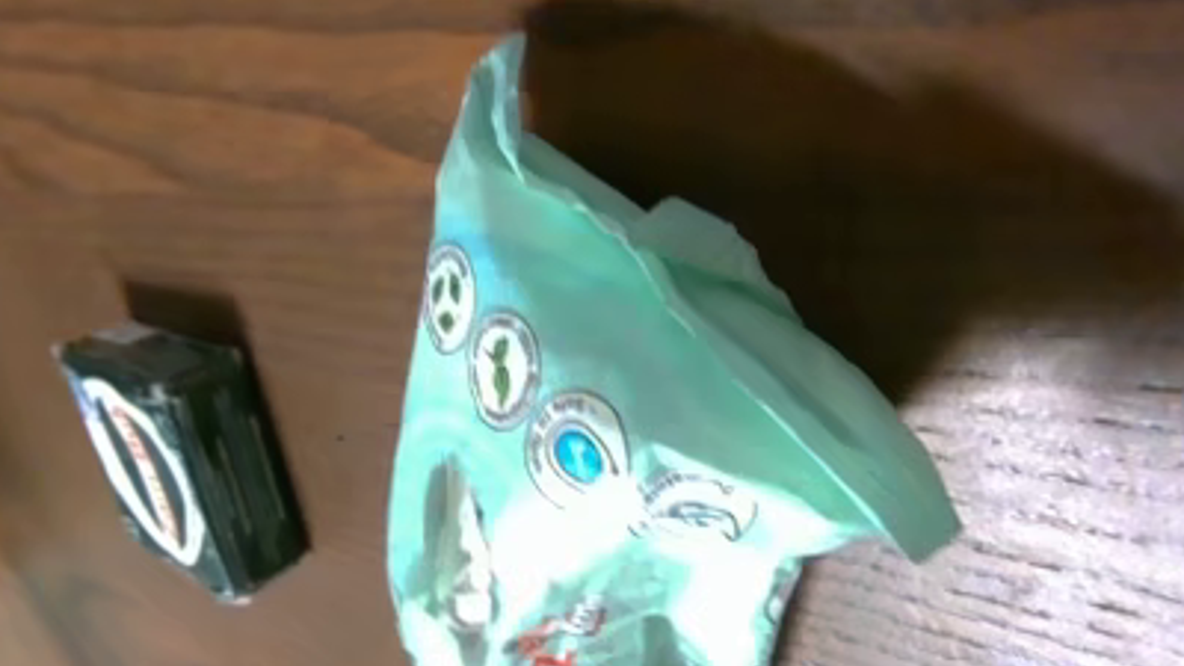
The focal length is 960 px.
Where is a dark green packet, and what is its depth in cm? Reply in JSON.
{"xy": [167, 392], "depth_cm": 22.4}
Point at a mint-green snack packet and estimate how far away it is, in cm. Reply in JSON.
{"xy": [652, 448], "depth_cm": 10.3}
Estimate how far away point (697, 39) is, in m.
0.116
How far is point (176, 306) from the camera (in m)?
0.250
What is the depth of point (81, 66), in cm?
22.6
